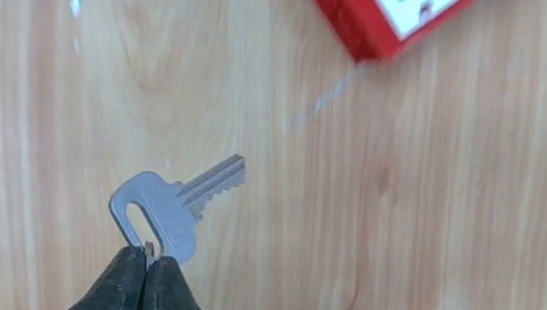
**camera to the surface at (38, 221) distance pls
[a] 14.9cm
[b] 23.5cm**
[b] 23.5cm

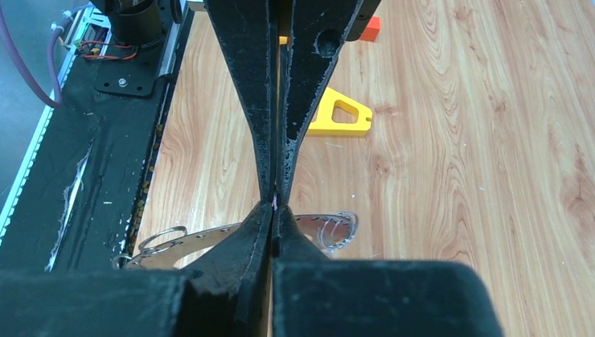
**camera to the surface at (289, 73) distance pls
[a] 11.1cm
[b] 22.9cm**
[a] 11.1cm

